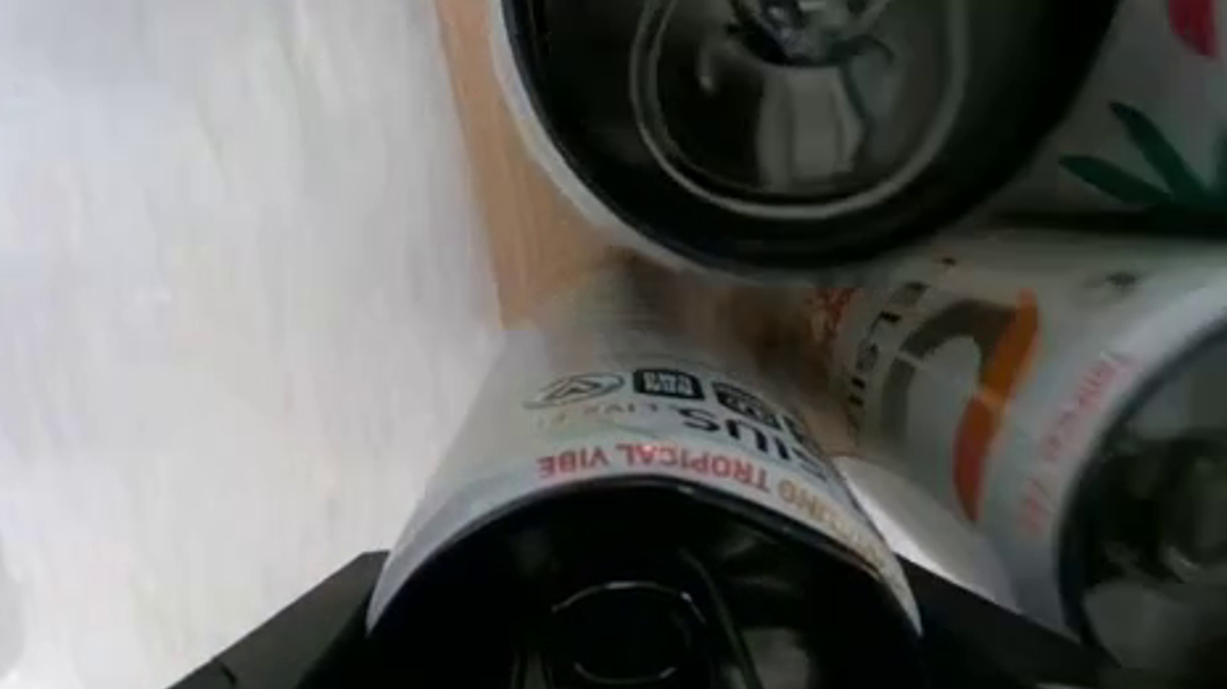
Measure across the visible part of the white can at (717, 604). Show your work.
True size ≈ 5.2 cm
Edge pixels: (373, 604), (911, 604)
Size in pixels = 911 − 373 = 538 px
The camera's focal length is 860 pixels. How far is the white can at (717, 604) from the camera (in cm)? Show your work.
Distance = focal length × true size ÷ size in pixels = 860 × 5.2 ÷ 538 = 8.3 cm
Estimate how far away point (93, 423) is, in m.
0.284
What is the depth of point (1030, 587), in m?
0.104
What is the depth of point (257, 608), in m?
0.303
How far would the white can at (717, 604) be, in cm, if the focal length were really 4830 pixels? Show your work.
Distance = focal length × true size ÷ size in pixels = 4830 × 5.2 ÷ 538 = 46.7 cm
